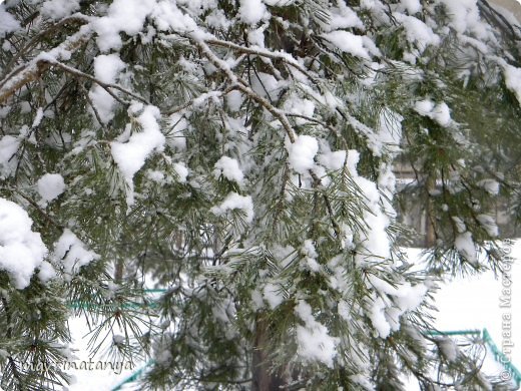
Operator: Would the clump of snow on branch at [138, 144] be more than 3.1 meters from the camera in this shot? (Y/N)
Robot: N
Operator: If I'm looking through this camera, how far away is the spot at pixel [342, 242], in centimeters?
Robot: Estimated at 140.6 centimeters.
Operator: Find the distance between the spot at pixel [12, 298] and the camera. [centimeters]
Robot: Estimated at 140.4 centimeters.
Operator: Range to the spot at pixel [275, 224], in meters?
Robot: It's roughly 1.511 meters from the lens.
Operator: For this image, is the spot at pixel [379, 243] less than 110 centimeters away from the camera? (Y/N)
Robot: N
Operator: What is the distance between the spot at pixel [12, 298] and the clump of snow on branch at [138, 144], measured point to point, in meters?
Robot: 0.309 meters
